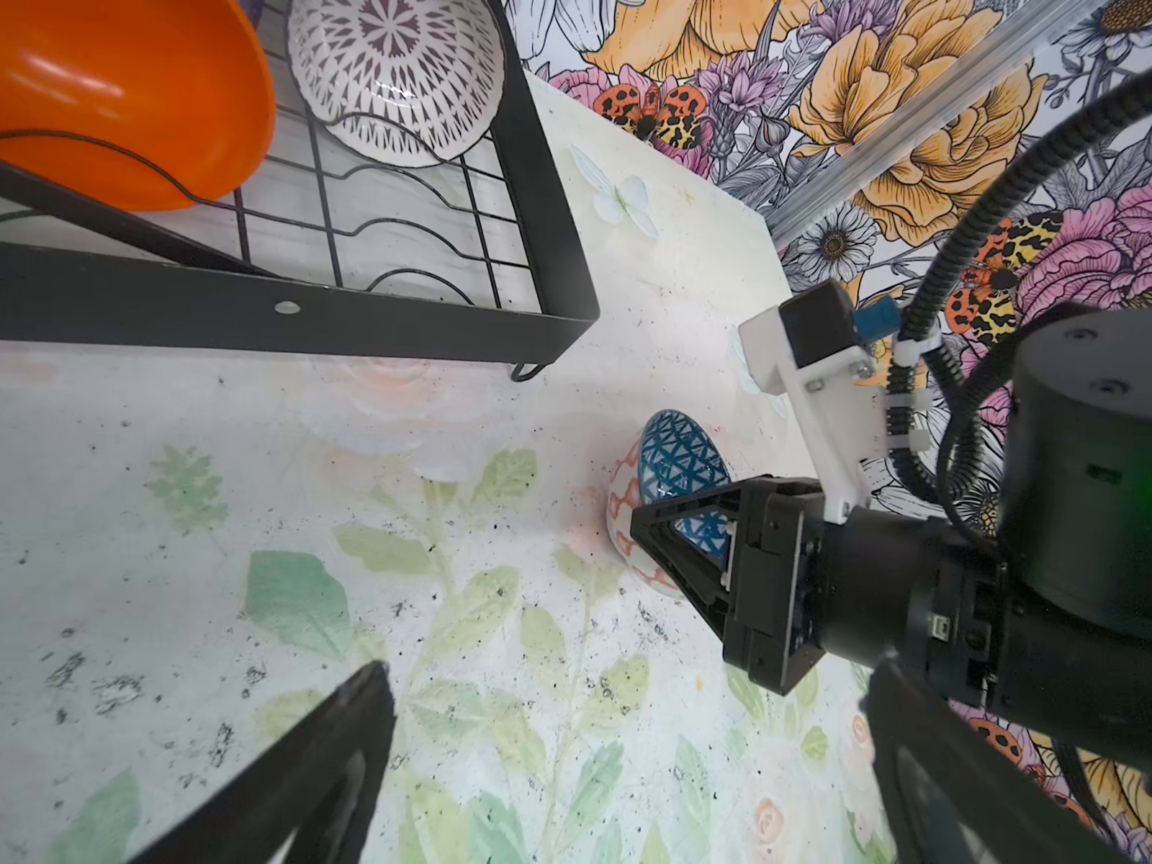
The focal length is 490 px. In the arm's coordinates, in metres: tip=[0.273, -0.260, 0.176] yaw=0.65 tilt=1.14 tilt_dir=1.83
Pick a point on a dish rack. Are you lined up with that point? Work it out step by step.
Dish rack: pixel (359, 256)
Going straight down, the gripper lands at: (383, 708)
Offset right in the picture ≈ -0.066 m
Offset up in the picture ≈ 0.198 m
Picture right, in the arm's axes = (cos(yaw), sin(yaw)) = (cos(0.65), sin(0.65)) = (0.796, 0.605)
Picture up, in the arm's axes = (-sin(yaw), cos(yaw)) = (-0.605, 0.796)
Move = offset right × picture right + offset up × picture up = -0.066 × (0.796, 0.605) + 0.198 × (-0.605, 0.796) = (-0.172, 0.118) m
Goal = tip + move = (0.273, -0.260) + (-0.172, 0.118) = (0.101, -0.142) m
Length of the move = √((-0.172)² + 0.118²) = 0.209 m
Lined up (within 0.02 m)? 0.209 ≥ 0.02, so no
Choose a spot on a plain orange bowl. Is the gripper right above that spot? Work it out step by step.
Plain orange bowl: pixel (148, 76)
Going straight down, the gripper lands at: (383, 708)
Offset right in the picture ≈ -0.153 m
Offset up in the picture ≈ 0.203 m
Picture right, in the arm's axes = (cos(yaw), sin(yaw)) = (cos(0.65), sin(0.65)) = (0.796, 0.605)
Picture up, in the arm's axes = (-sin(yaw), cos(yaw)) = (-0.605, 0.796)
Move = offset right × picture right + offset up × picture up = -0.153 × (0.796, 0.605) + 0.203 × (-0.605, 0.796) = (-0.245, 0.069) m
Goal = tip + move = (0.273, -0.260) + (-0.245, 0.069) = (0.028, -0.191) m
Length of the move = √((-0.245)² + 0.069²) = 0.255 m
Lined up (within 0.02 m)? 0.255 ≥ 0.02, so no
